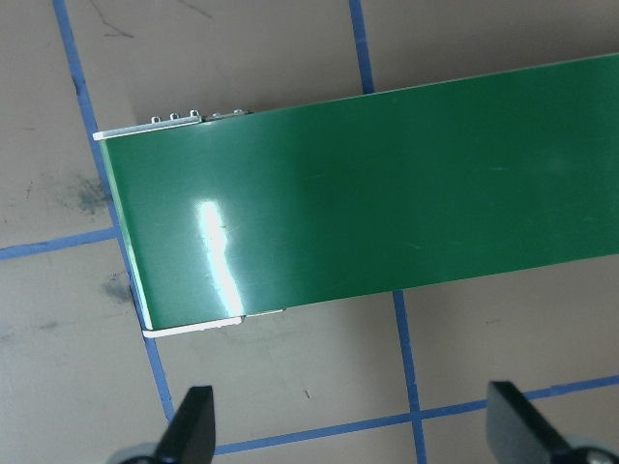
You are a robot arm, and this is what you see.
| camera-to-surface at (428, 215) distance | 34 cm |
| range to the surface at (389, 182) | 33 cm |
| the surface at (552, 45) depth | 38 cm |
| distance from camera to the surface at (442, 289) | 42 cm |
